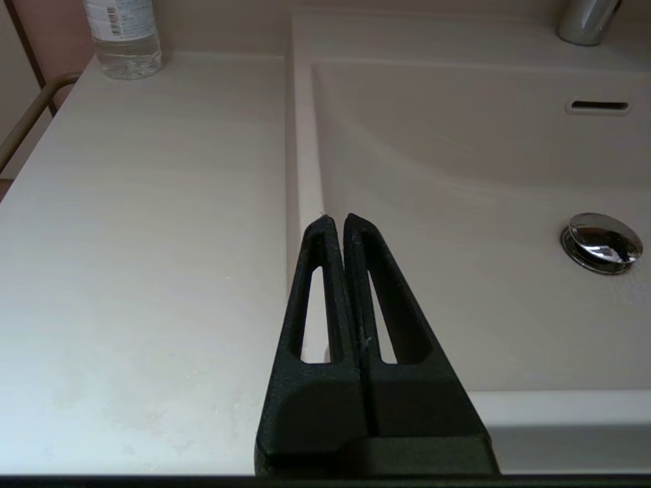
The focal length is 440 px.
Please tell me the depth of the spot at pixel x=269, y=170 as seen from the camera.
41.9 cm
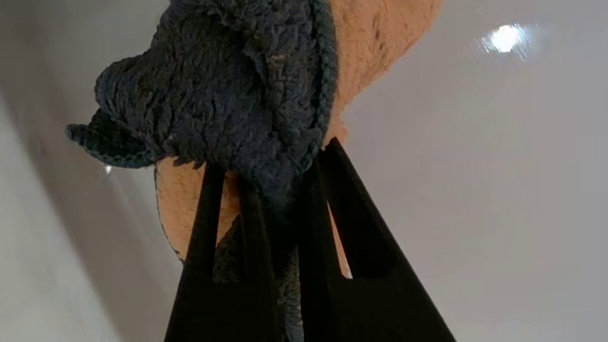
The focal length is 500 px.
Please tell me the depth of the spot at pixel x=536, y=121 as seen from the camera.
26.2 cm
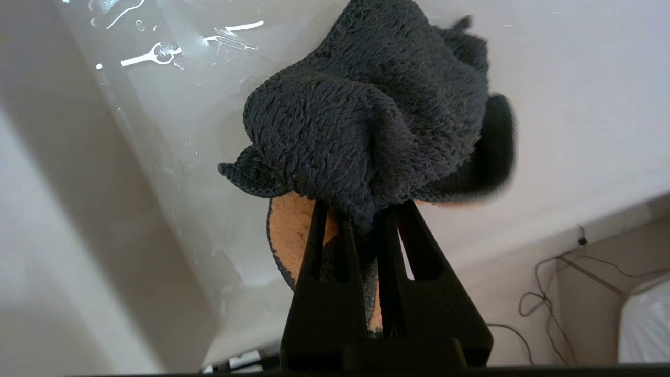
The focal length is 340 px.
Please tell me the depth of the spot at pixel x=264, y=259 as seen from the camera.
18.9 cm
